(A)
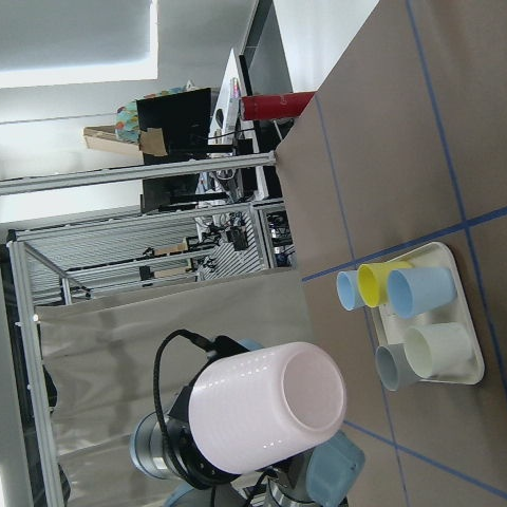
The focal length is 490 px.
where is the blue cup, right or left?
right
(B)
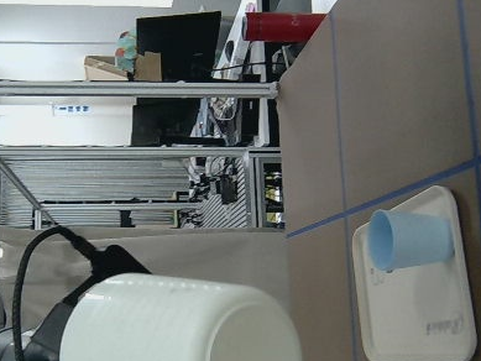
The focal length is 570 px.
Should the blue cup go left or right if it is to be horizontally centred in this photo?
left
